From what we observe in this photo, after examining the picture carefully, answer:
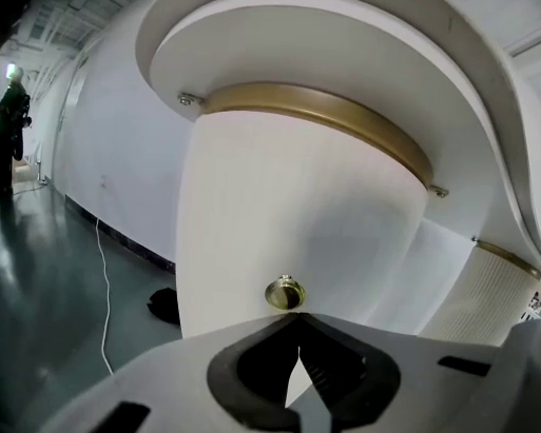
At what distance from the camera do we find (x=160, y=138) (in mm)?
755

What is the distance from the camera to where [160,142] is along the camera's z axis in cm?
75.8

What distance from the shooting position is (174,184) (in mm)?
771

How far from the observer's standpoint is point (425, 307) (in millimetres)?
479

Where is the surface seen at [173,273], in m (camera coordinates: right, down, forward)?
(-0.598, 0.327, 0.873)

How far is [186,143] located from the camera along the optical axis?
28.47 inches

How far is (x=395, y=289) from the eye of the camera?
1.652 ft

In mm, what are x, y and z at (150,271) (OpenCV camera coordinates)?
(-731, 303, 826)

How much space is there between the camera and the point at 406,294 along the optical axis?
495mm

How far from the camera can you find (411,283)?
48.2cm

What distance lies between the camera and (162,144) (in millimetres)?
757

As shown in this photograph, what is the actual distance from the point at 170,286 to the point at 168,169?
2.013 feet

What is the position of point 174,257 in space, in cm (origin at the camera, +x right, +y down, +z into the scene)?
(-56.1, 22.3, 85.2)

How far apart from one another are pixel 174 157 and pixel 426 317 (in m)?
1.54
